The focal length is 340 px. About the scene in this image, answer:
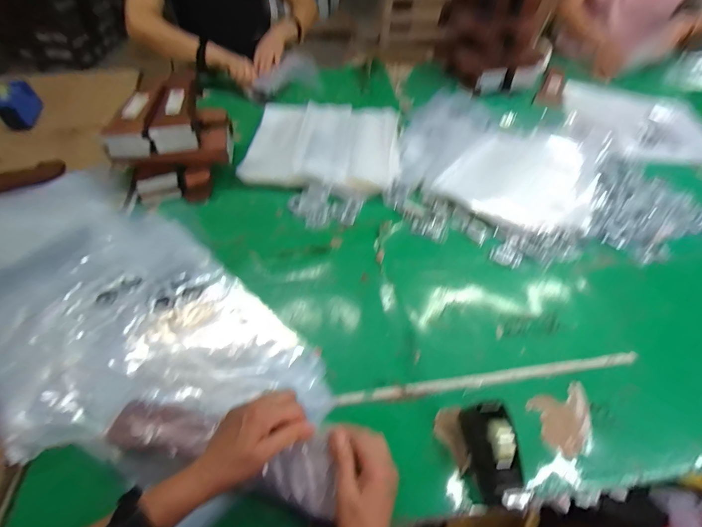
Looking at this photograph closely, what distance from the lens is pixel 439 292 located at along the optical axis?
0.613 meters

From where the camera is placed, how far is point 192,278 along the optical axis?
0.603 m

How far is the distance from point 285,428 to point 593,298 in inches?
22.64

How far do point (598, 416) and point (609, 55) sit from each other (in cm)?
106.4

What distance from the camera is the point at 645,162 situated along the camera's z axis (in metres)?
0.796

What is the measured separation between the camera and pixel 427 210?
0.709m

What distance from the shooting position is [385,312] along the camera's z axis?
0.583 meters

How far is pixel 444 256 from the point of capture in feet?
2.141

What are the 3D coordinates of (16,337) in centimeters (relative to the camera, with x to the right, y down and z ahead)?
(-52.1, 11.5, 52.6)

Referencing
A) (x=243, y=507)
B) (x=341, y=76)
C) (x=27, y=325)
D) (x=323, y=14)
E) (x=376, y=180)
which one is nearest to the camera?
(x=243, y=507)

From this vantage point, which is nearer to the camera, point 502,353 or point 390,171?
point 502,353

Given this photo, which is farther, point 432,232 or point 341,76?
point 341,76

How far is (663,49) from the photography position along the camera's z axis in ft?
3.291

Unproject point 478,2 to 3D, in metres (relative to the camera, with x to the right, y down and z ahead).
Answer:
(0.336, -0.691, 0.892)

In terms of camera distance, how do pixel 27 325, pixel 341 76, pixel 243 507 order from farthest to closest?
pixel 341 76 → pixel 27 325 → pixel 243 507

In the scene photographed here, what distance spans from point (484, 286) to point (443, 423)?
0.258 meters

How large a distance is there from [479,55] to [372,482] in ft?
3.474

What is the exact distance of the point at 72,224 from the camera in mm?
652

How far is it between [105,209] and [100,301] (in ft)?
0.695

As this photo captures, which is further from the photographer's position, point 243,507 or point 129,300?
point 129,300

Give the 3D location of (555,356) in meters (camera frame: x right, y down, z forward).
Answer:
(0.320, 0.145, 0.529)

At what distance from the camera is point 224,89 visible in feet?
3.051

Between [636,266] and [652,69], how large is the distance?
0.837 meters
